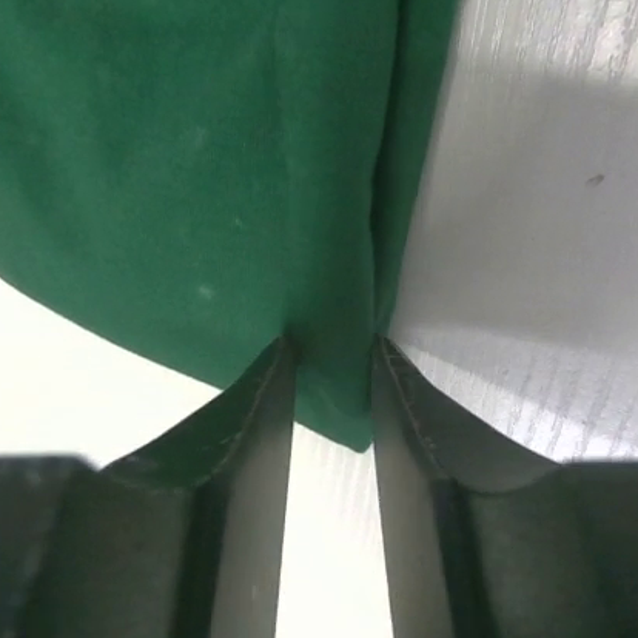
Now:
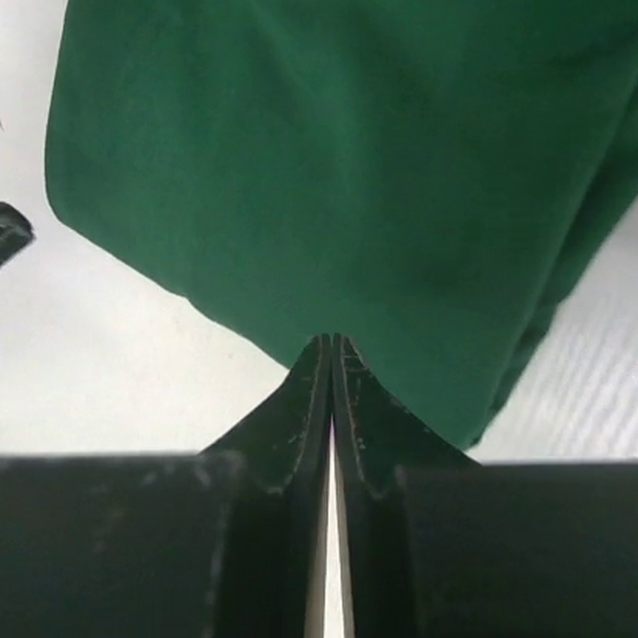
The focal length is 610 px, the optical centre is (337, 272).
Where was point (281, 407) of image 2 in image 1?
on the gripper
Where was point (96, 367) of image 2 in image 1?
out of view
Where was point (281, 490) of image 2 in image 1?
on the gripper
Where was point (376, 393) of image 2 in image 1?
on the gripper
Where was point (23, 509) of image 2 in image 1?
on the gripper
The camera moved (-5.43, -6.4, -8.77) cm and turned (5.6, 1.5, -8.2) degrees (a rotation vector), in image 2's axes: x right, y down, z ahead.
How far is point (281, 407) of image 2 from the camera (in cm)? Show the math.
Match in image 1: it moves with the camera, so can't triangulate
Depth by eye ≈ 9.8 cm
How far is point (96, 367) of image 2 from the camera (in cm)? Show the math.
Match in image 1: out of view, so can't triangulate
Depth by eye ≈ 36.4 cm
